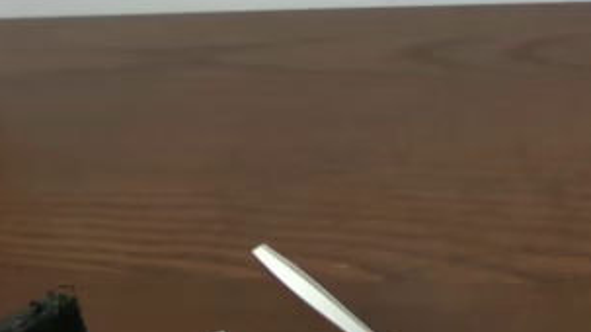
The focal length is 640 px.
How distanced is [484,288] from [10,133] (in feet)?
1.200

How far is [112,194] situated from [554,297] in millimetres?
270

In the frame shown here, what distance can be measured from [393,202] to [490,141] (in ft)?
0.279

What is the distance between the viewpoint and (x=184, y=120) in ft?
1.574

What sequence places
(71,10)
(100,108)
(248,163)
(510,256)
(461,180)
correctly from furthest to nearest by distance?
(71,10), (100,108), (248,163), (461,180), (510,256)

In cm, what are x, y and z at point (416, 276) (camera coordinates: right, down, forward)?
(6.2, 5.6, 32.4)

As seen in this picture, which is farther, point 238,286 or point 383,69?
point 383,69

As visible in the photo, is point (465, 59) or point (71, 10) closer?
point (465, 59)

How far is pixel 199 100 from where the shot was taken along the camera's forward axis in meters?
0.502

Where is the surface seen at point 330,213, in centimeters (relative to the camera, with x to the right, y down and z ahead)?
(2.1, 2.7, 37.3)

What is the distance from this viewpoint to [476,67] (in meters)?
0.484

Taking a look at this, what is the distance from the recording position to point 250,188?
0.403 metres

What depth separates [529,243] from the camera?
330 mm

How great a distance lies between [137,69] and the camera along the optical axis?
557mm

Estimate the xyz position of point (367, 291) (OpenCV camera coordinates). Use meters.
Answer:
(0.037, 0.062, 0.321)

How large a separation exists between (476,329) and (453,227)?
0.228 ft

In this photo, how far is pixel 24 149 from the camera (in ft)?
1.563

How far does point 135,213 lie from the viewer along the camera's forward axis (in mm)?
398

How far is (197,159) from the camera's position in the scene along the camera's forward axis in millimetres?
437

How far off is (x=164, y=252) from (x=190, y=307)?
46 mm

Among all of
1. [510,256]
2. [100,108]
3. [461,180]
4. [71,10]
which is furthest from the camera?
[71,10]

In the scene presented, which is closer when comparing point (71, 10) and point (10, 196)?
point (10, 196)

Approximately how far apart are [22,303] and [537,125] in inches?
12.67
